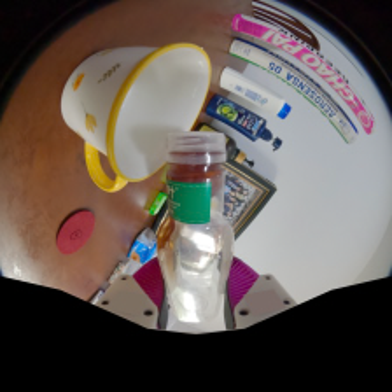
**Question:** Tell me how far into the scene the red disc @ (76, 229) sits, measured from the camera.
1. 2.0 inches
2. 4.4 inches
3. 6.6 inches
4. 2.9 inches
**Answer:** 3

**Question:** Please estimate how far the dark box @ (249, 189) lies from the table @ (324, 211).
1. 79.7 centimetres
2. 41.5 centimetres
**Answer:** 2

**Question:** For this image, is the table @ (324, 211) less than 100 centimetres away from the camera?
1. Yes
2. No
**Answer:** 1

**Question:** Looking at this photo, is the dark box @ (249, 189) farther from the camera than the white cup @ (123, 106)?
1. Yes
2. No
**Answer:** 1

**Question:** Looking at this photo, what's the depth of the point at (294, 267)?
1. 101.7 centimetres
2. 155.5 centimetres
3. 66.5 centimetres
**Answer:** 3

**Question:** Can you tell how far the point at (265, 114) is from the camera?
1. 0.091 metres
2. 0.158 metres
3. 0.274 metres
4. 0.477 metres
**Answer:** 4

